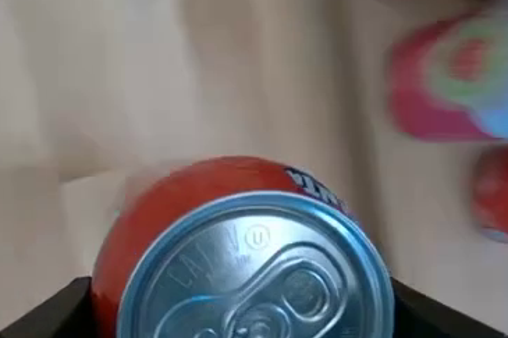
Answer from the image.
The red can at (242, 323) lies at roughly 8.3 centimetres from the camera.
